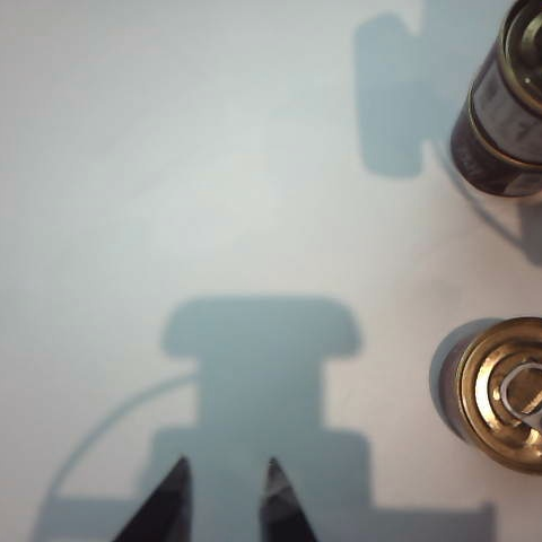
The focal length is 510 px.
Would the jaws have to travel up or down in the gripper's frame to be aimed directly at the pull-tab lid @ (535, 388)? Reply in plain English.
The gripper should go down.
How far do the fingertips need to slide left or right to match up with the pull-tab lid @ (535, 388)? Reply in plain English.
10.0 centimeters to the right.
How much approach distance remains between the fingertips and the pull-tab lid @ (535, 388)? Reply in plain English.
Still 7.6 centimeters.
